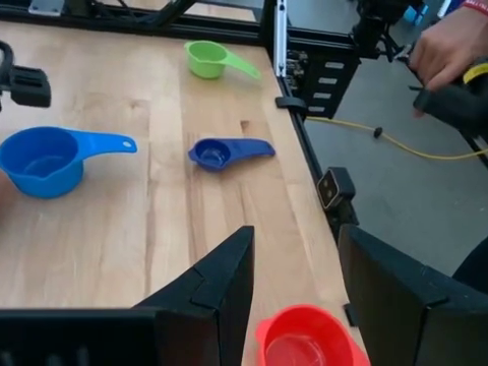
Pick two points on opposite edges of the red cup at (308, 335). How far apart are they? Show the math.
Real span ≈ 8.5 cm
Opposite edges: (256, 335), (349, 335)
Span in the image = 349 − 256 = 93 px
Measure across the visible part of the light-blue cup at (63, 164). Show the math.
Real span ≈ 8.0 cm
Opposite edges: (63, 128), (63, 194)
Span in the image = 194 − 128 = 66 px
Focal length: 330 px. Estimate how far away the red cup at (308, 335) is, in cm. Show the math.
Distance from the camera = focal length × real span / span in the image = 330 × 8.5 / 93 = 30.2 cm
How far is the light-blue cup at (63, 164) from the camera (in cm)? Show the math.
Distance from the camera = focal length × real span / span in the image = 330 × 8.0 / 66 = 40.0 cm
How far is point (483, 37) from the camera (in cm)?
32.8
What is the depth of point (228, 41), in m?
0.69
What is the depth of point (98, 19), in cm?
61.7
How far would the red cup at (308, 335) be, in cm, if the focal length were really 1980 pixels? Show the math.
Distance from the camera = focal length × real span / span in the image = 1980 × 8.5 / 93 = 181.0 cm
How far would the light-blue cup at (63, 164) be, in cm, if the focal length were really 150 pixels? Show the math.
Distance from the camera = focal length × real span / span in the image = 150 × 8.0 / 66 = 18.2 cm
